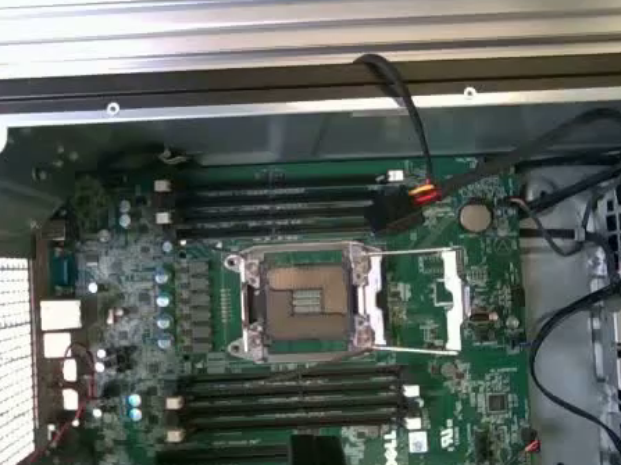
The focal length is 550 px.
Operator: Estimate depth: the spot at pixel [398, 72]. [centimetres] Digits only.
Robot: 21.1
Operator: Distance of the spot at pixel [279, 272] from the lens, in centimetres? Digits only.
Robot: 35.8
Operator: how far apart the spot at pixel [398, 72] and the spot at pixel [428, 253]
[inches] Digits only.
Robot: 7.0
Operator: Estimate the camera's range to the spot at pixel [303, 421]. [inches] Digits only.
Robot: 13.9
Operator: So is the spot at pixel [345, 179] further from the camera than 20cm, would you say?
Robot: Yes.
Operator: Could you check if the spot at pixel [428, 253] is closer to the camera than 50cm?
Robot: Yes.
